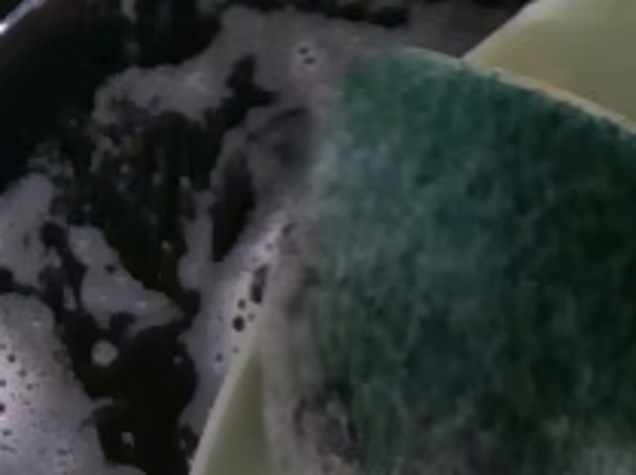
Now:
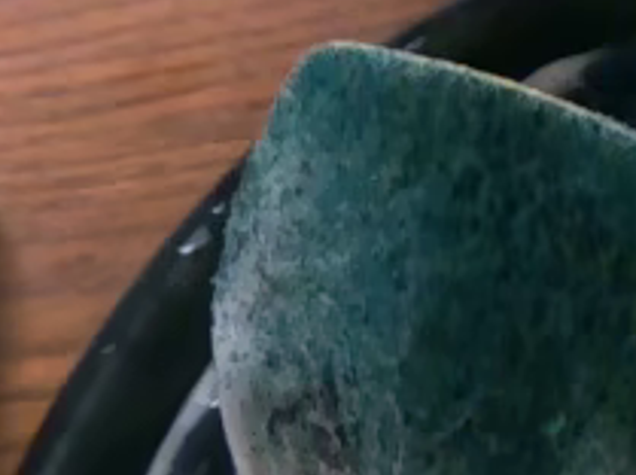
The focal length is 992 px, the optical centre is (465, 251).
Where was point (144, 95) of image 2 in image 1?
out of view
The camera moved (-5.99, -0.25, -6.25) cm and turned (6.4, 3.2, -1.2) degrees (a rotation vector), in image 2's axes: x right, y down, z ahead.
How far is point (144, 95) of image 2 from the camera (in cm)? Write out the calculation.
Match in image 1: out of view, so can't triangulate
Estimated depth ≈ 21.1 cm
